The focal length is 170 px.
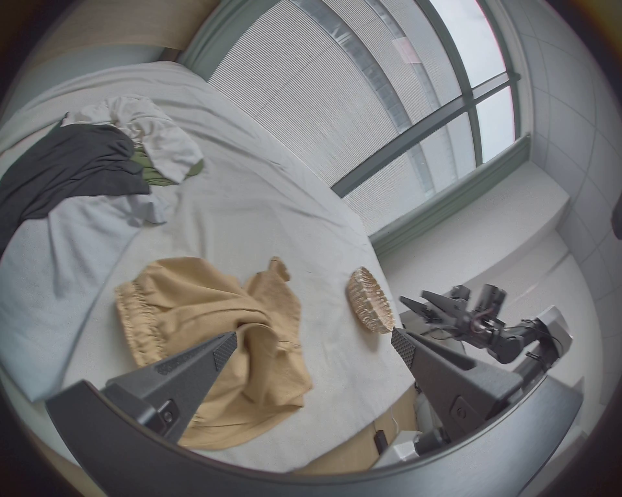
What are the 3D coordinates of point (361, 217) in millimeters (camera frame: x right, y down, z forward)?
(547, -341, 1741)

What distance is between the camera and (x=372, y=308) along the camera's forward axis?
0.495 meters

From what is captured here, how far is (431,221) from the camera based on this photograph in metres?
1.718

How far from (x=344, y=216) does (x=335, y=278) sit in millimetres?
708

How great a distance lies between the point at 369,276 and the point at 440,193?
61.86 inches

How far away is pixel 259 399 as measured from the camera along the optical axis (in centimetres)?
16.2

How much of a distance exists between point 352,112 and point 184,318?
150.7cm

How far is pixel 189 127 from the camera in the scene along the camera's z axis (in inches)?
14.68

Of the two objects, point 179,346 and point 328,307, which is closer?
point 179,346

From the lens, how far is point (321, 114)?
40.69 inches

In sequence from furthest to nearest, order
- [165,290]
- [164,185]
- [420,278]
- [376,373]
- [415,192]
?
[420,278]
[415,192]
[376,373]
[164,185]
[165,290]

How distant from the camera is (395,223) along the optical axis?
177.6cm

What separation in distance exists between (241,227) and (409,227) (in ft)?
6.290

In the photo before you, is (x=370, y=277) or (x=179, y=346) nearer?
(x=179, y=346)

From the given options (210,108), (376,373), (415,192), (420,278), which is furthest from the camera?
(420,278)

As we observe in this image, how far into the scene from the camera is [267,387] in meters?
0.165

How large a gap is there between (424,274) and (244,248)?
202.7cm

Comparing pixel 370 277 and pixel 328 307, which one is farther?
pixel 370 277

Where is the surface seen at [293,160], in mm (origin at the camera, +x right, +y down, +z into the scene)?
(-110, -584, 1020)

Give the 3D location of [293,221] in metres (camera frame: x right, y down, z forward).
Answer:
(-0.057, -0.095, 0.579)

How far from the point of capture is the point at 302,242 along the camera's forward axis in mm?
553

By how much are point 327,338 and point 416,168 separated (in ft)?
5.583

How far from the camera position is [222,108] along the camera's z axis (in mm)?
612
